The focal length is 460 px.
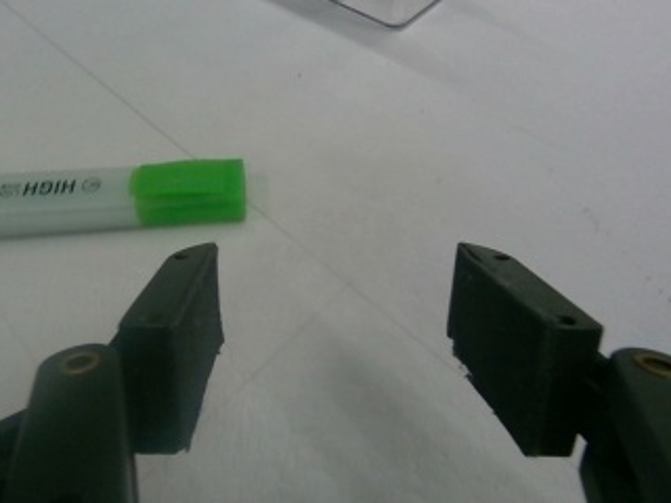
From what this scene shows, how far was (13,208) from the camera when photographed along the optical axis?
0.15 metres

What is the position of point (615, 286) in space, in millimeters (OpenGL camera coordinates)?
(98, -12, -169)

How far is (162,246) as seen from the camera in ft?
0.54

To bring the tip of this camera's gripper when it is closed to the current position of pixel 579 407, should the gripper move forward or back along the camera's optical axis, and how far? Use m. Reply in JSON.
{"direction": "back", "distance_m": 0.038}

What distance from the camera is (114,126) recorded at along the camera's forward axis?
197 mm

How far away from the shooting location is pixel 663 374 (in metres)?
0.07

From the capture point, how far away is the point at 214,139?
19.6cm

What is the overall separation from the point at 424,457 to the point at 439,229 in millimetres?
81

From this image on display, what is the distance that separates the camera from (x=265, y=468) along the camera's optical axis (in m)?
0.13

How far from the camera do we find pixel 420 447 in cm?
13.6

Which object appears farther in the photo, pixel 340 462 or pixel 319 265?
pixel 319 265

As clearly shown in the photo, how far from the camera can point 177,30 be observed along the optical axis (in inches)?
9.46

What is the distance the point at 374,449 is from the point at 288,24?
21.7cm

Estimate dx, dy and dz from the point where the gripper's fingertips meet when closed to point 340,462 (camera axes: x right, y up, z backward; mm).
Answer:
(3, -54, -19)

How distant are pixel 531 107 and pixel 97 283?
0.20 metres

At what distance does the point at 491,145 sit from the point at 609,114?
0.06 m

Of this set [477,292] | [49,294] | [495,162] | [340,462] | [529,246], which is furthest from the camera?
[495,162]

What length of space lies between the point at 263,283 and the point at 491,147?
0.12 meters

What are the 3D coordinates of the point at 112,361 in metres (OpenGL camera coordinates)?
(-0.033, -0.016, -0.064)

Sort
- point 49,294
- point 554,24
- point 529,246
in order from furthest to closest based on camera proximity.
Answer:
point 554,24 > point 529,246 > point 49,294

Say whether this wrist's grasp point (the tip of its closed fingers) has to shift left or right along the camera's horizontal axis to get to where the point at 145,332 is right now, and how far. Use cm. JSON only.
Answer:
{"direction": "left", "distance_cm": 2.7}

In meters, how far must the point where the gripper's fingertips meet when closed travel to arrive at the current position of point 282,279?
0.05

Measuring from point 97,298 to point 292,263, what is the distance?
7.0 cm

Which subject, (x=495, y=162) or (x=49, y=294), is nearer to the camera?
(x=49, y=294)

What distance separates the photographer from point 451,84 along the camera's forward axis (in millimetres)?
223

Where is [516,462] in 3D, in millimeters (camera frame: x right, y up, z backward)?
(52, -61, -136)

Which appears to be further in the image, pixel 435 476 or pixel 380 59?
pixel 380 59
